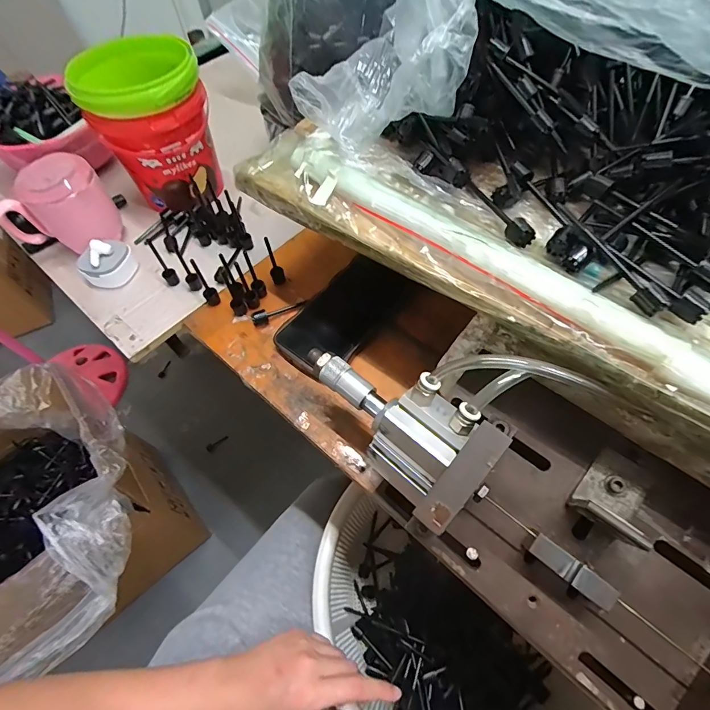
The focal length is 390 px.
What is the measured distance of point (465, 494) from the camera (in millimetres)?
222

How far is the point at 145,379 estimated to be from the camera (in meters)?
1.208

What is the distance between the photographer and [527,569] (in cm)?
26.4

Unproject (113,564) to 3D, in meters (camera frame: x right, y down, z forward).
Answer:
(-0.349, 0.303, 0.564)

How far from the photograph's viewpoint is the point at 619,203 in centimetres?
26.3

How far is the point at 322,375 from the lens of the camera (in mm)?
300

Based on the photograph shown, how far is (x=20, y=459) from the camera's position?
795mm

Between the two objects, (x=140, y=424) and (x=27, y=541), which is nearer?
(x=27, y=541)

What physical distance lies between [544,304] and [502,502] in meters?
0.143

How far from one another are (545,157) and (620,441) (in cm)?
22.1

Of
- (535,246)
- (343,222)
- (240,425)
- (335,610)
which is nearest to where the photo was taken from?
(535,246)

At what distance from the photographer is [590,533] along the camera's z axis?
0.855 feet

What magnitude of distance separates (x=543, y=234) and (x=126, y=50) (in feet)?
1.628

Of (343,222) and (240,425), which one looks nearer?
(343,222)

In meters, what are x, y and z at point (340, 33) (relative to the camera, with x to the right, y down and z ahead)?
(-0.014, -0.311, 0.378)

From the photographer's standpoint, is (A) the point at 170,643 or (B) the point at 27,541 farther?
(B) the point at 27,541

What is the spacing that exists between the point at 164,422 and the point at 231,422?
208mm

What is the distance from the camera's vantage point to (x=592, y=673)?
23.9 centimetres

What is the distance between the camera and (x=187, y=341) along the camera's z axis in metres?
1.275

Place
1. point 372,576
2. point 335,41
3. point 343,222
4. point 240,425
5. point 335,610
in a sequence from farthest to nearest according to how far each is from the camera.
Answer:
point 240,425, point 372,576, point 335,610, point 335,41, point 343,222

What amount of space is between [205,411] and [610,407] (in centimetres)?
106.5

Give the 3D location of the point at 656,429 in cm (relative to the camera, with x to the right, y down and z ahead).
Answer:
(21.8, 5.4, 28.2)

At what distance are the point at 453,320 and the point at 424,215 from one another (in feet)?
0.534
